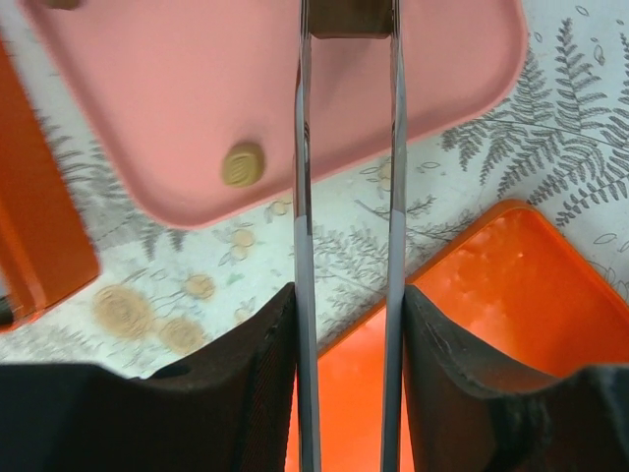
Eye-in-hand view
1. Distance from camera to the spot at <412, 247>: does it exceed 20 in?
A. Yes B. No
B
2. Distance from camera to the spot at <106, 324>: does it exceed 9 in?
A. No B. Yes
B
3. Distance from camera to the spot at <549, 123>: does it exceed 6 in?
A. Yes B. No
A
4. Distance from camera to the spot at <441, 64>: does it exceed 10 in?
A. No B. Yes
A
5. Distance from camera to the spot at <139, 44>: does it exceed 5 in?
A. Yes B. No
A
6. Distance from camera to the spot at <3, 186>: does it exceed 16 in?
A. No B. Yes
A
